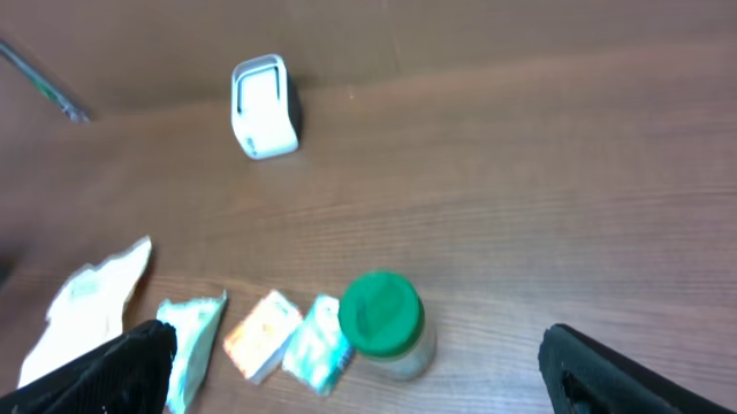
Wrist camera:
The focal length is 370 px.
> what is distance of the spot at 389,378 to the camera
That's 33.3 cm.
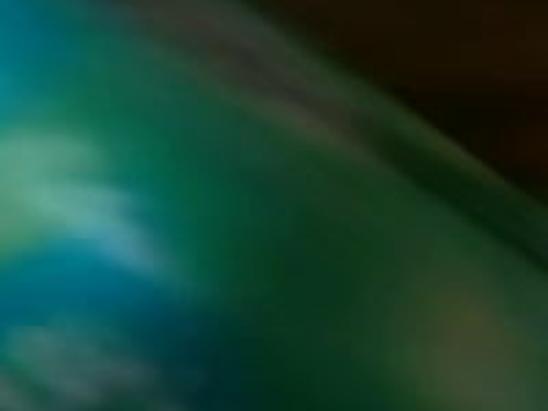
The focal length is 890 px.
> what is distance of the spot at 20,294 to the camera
That's 6.0 cm.
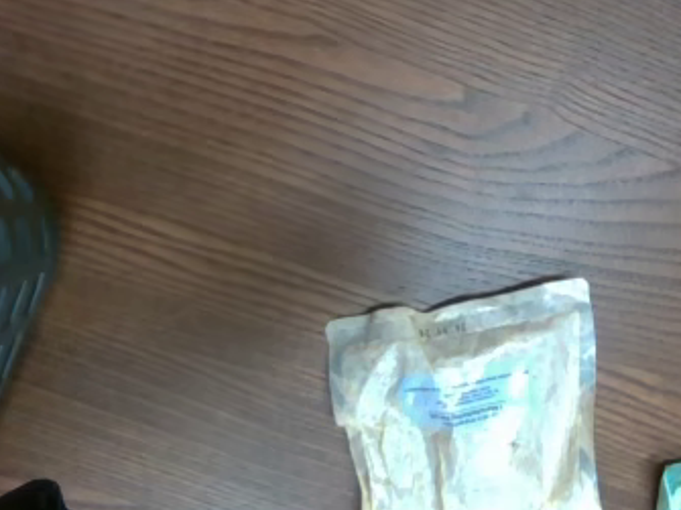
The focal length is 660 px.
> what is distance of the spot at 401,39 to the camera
That's 36.3 cm.
